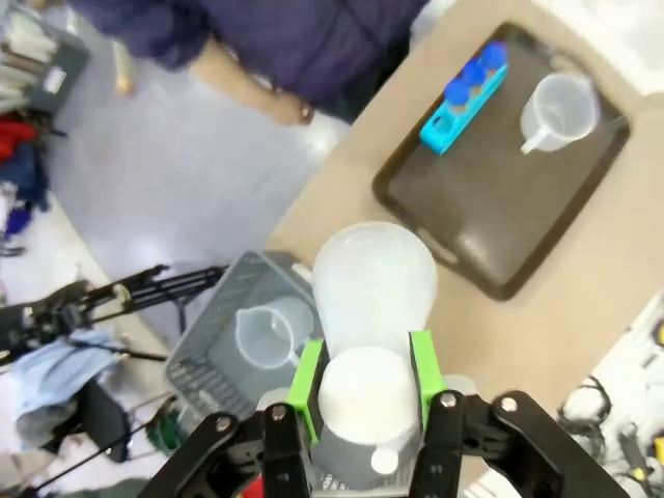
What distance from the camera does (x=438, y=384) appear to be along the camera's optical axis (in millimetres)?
110

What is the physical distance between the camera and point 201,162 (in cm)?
171.2

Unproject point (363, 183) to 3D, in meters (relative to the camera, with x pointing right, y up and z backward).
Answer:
(0.048, 0.119, -0.612)

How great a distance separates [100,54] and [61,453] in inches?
118.32

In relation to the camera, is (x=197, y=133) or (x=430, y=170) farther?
(x=197, y=133)

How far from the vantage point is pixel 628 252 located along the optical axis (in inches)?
19.72

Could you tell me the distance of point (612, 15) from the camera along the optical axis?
17.81 inches

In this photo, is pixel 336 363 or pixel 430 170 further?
pixel 430 170

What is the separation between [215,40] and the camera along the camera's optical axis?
0.502 m

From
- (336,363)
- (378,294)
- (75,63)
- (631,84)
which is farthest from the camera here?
(75,63)

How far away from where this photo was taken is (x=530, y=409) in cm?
8.8

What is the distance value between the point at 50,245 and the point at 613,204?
9.558 ft

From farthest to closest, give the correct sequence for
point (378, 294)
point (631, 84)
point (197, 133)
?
point (197, 133) → point (631, 84) → point (378, 294)

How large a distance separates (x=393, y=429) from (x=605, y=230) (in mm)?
588

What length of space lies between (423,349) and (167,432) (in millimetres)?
1955

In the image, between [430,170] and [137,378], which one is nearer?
[430,170]

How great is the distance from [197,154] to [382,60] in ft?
4.275

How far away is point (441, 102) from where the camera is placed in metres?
0.557

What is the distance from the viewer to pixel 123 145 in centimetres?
184.8

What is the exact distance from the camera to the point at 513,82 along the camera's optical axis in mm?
526

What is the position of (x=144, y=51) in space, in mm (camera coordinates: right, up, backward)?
(-261, 280, -418)

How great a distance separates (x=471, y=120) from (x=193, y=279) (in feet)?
3.918

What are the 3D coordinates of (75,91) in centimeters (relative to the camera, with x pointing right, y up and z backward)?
(-177.3, 111.8, -197.0)
